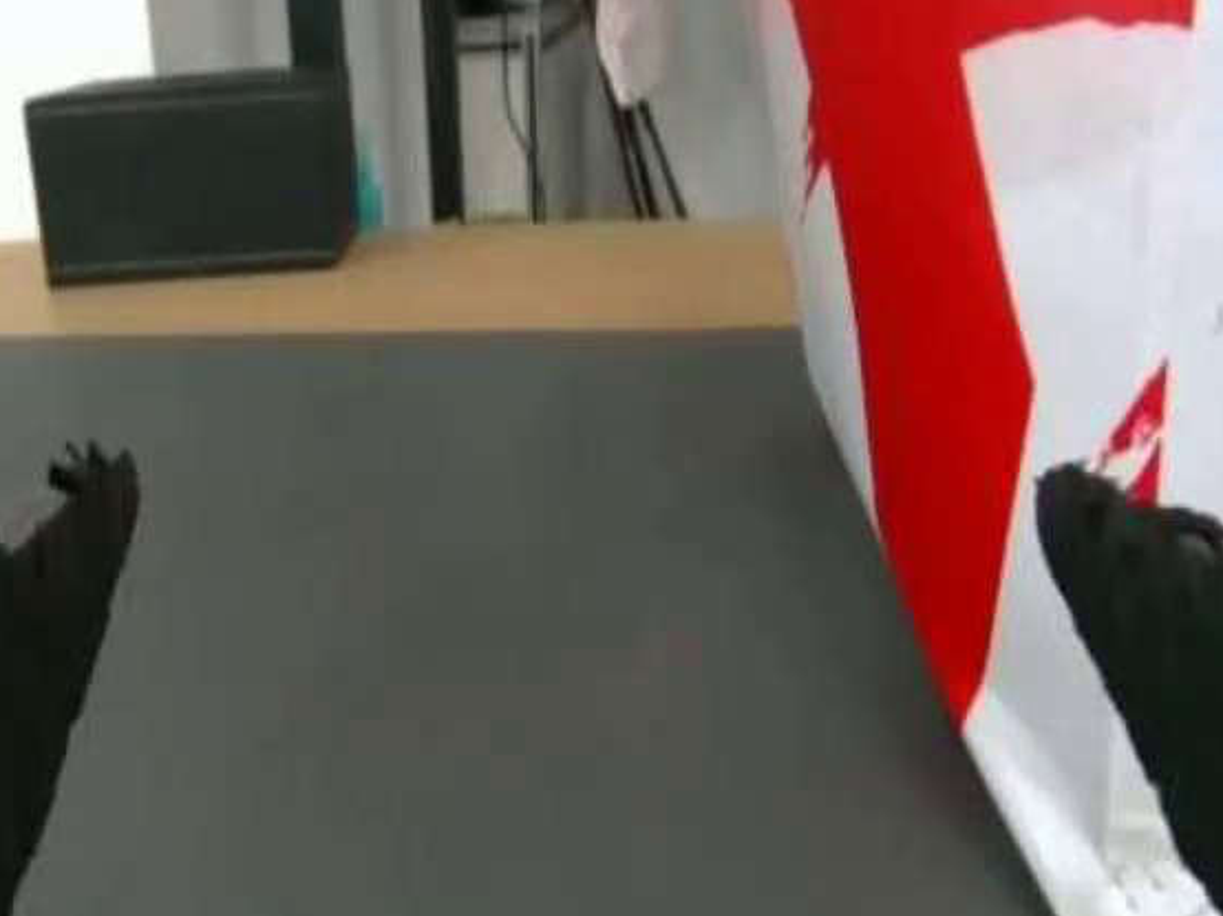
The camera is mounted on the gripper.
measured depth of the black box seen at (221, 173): 0.719 meters
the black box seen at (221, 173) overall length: 0.213 meters
